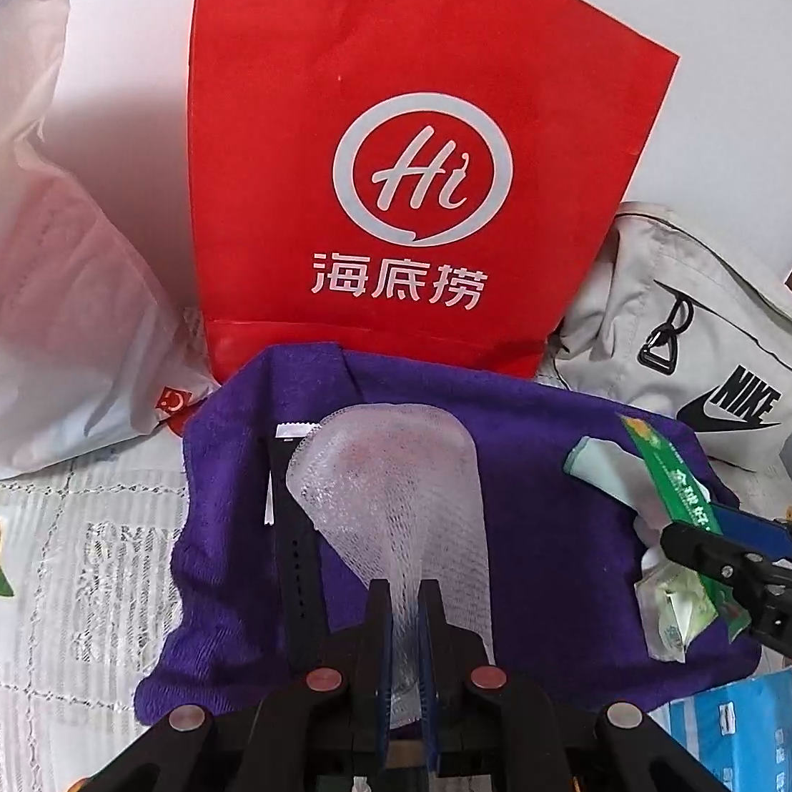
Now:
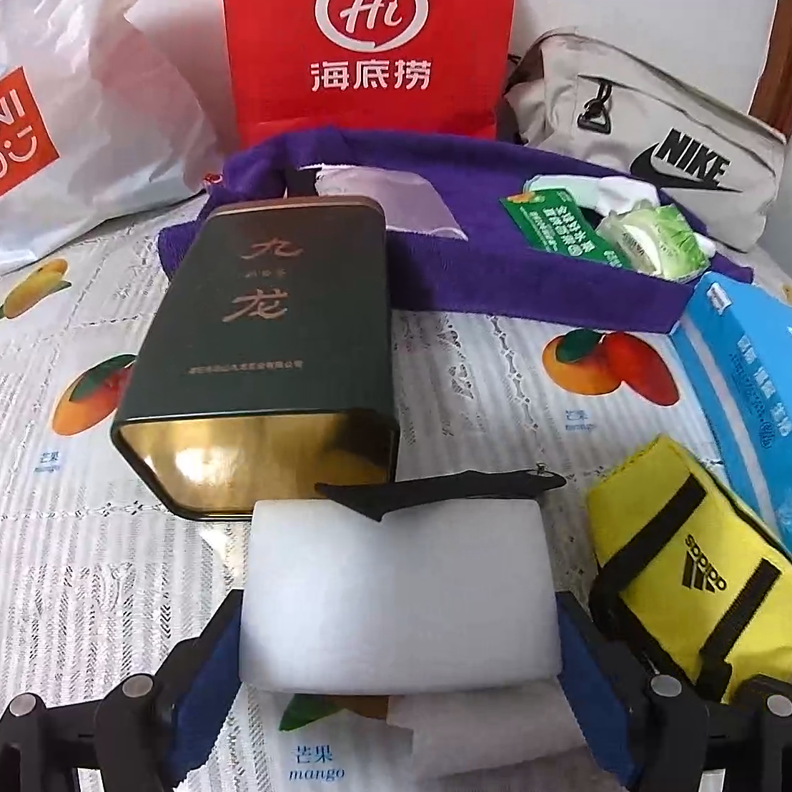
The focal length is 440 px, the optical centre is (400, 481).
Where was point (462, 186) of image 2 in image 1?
[490, 465]
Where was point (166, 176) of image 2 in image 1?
[105, 423]
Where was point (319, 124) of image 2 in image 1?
[315, 342]
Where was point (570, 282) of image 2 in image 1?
hidden
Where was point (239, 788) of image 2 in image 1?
out of view
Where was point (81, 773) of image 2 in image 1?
out of view
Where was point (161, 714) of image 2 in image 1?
on the gripper
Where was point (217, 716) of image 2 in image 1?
on the gripper
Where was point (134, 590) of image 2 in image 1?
out of view
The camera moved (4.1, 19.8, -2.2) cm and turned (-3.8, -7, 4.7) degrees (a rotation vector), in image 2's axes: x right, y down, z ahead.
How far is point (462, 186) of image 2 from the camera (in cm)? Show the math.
Match in image 1: (490, 465)
Lens distortion: too large to triangulate
Estimated depth ≈ 28.8 cm
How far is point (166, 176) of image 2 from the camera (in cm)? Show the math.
Match in image 1: (105, 423)
Lens distortion: too large to triangulate
Estimated depth ≈ 23.9 cm
